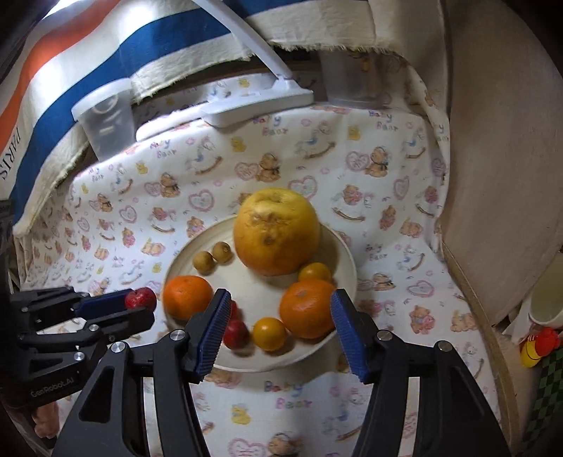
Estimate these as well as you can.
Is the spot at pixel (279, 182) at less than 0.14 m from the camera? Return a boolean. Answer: false
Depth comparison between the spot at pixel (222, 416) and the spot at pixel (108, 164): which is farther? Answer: Looks like the spot at pixel (108, 164).
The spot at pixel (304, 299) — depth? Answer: 0.153 m, roughly.
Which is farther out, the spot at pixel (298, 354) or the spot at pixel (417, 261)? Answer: I think the spot at pixel (417, 261).
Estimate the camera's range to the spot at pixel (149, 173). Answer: Roughly 0.231 m.
